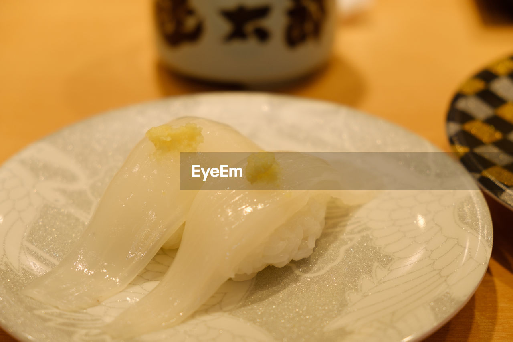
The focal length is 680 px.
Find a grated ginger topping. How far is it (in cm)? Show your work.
Pixel: (176, 137)
Edges: (146, 136), (202, 138)
Size in the image = √((202 - 146)² + (138 - 136)²) = 56 px
Real size ≈ 1.7 cm
Depth = focal length × real size / size in the image = 680 × 1.7 / 56 = 20.6 cm
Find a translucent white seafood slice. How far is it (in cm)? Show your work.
Pixel: (230, 245)
Edges: (111, 334), (334, 175)
Size in the image = √((334 - 111)² + (334 - 175)²) = 274 px
Real size ≈ 7.7 cm
Depth = focal length × real size / size in the image = 680 × 7.7 / 274 = 19.1 cm
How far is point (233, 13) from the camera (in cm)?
28.5
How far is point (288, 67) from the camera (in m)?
0.307
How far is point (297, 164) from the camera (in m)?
0.207
